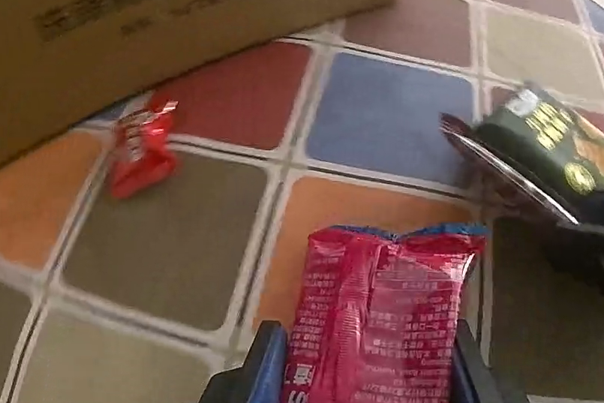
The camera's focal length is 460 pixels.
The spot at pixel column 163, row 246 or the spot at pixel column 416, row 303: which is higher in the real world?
The spot at pixel column 416, row 303

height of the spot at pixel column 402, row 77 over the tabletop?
~0.000 m

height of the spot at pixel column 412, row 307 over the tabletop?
~0.031 m

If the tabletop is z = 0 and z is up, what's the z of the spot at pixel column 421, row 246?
~0.029 m

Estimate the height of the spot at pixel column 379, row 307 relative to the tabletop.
~0.029 m

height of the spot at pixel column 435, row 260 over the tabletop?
~0.031 m

